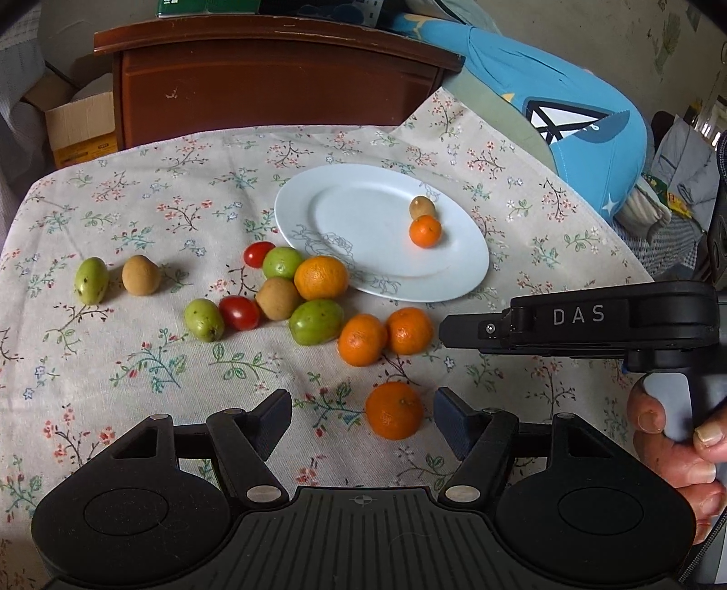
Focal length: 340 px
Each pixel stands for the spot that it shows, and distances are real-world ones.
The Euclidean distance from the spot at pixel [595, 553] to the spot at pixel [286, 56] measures 46.8 cm.
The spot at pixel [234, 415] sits 10.3 cm from the camera.
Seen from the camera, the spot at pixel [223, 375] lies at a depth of 18.9 cm.
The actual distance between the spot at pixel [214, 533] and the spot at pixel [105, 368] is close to 17.7 cm.
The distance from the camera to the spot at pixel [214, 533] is 4.7 cm.
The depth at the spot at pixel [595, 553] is 3.7 cm.
